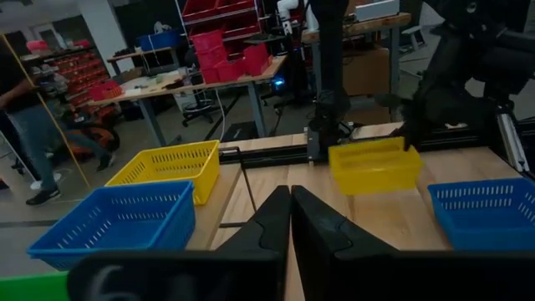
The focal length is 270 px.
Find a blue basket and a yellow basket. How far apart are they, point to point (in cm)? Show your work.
Blue basket: at (132, 216), depth ≈ 36.8 cm
Yellow basket: at (374, 168), depth ≈ 56.9 cm
Gap in the image plane ≈ 41.1 cm
Depth gap = 56.9 − 36.8 = 20.1 cm
Distance = √(gap in the image plane² + depth gap²) = √(41.1² + 20.1²) = 45.8 cm
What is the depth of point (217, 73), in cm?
227.2
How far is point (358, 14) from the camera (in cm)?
212.6
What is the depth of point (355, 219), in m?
0.522
